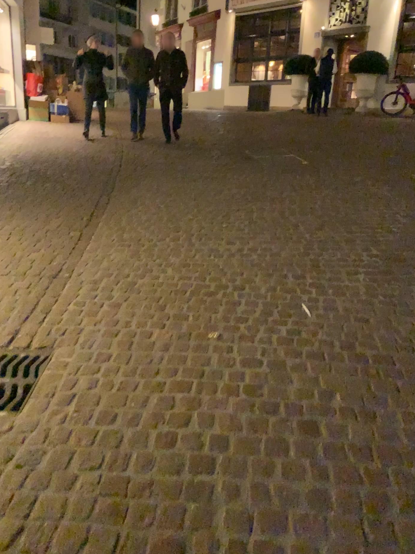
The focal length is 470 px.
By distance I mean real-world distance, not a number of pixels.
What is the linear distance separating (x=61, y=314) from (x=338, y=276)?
6.07ft

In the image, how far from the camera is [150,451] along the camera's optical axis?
1.81 metres

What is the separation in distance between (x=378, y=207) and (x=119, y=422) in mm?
3673

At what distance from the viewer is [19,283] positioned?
314cm

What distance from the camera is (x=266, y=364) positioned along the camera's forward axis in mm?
2327

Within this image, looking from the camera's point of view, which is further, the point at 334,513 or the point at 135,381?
the point at 135,381

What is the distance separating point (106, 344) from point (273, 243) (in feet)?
6.02

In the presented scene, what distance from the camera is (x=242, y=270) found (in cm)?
337

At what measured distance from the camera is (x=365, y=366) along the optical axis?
2.30 metres

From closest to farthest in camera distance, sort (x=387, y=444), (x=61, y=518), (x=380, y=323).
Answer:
(x=61, y=518), (x=387, y=444), (x=380, y=323)

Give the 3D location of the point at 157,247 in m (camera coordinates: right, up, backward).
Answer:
(-0.40, 0.23, -3.77)

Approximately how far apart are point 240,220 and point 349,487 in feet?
9.87

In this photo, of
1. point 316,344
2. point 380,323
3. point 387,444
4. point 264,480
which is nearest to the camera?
point 264,480

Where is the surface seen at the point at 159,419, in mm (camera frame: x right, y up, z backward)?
(-197, -591, -1967)

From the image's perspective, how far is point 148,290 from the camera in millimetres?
3074

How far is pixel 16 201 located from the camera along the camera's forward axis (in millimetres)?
4698

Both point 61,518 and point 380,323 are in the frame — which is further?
point 380,323

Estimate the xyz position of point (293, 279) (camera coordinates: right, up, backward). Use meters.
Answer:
(0.59, -0.01, -3.24)

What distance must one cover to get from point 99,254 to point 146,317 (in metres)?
1.08

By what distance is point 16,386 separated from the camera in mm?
2228

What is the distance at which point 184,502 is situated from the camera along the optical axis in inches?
62.5

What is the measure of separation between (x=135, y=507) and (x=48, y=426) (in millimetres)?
576
